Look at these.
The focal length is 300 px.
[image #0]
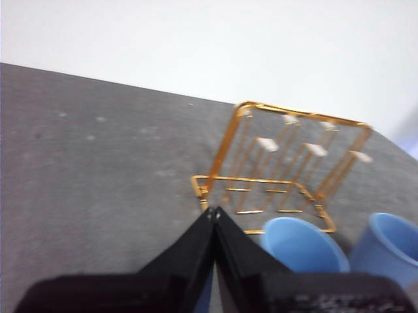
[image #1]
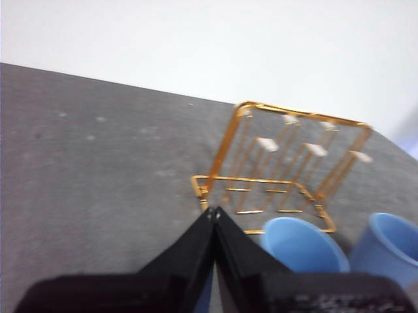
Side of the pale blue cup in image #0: right.
